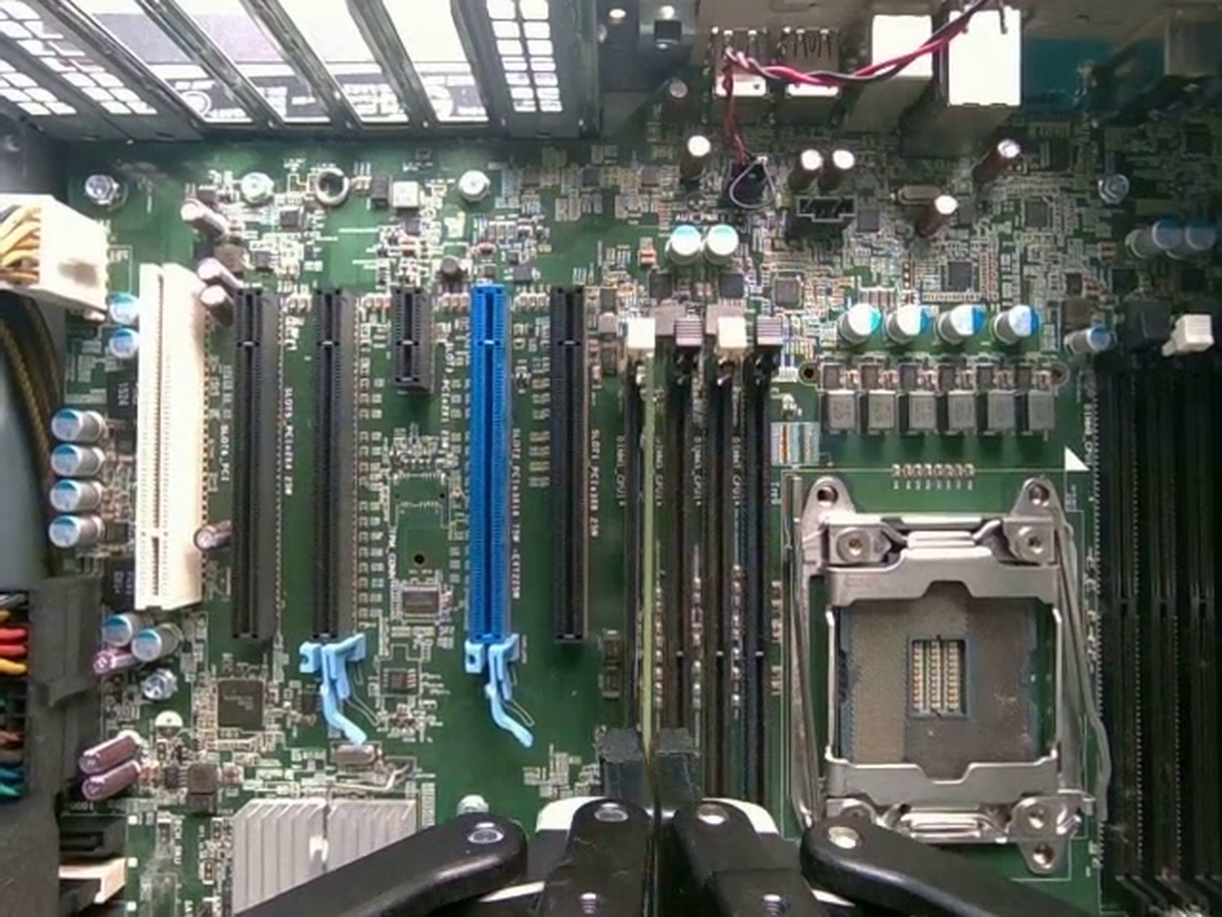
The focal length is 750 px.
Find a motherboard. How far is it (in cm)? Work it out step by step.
Pixel: (503, 457)
Endpoints: (88, 510), (1096, 506)
Size in pixels = √((1096 - 88)² + (510 - 506)²) = 1008 px
Physical size ≈ 27.1 cm
Distance = focal length × physical size / size in pixels = 750 × 27.1 / 1008 = 20.2 cm
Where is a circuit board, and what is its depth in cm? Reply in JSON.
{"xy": [569, 230], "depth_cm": 20.3}
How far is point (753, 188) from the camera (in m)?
0.194
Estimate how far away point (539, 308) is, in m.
0.202
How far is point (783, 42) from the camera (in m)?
0.186
